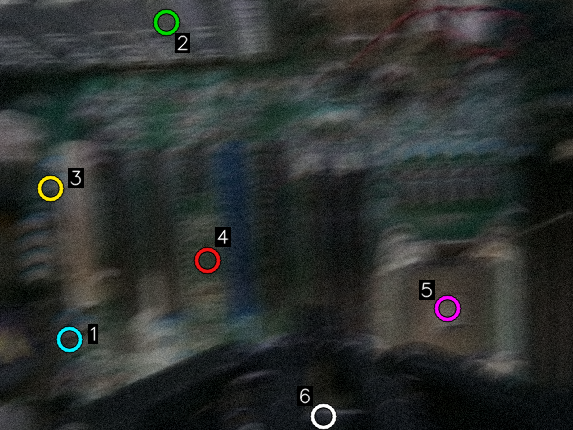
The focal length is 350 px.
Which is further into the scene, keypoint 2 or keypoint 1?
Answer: keypoint 1
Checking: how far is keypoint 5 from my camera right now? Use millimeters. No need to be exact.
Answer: 200
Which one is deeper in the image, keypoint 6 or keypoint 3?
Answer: keypoint 3
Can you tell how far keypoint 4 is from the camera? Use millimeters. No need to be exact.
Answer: 197
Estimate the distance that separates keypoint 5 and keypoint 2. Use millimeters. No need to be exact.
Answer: 201
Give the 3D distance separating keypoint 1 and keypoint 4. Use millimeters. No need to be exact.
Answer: 90
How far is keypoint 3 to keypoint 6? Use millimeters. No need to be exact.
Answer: 178
